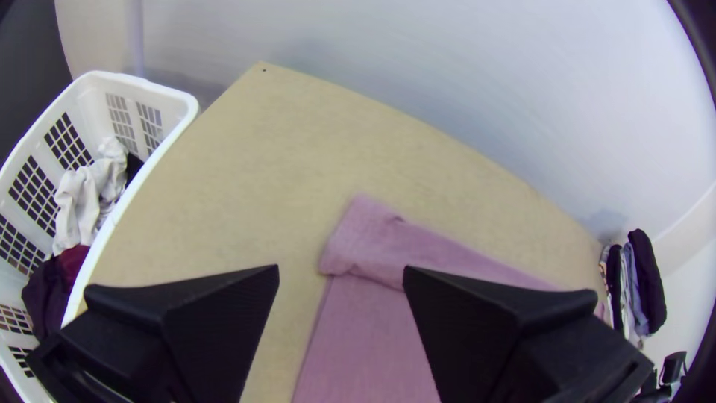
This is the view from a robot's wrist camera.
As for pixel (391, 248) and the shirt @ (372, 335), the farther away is pixel (391, 248).
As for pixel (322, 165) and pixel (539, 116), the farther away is pixel (539, 116).
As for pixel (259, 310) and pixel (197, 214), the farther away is pixel (197, 214).
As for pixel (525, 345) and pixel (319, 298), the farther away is pixel (319, 298).
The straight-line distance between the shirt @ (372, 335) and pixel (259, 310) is 176 mm.
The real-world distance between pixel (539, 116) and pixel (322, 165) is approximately 457 mm.
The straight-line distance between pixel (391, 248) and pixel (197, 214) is 211 mm.
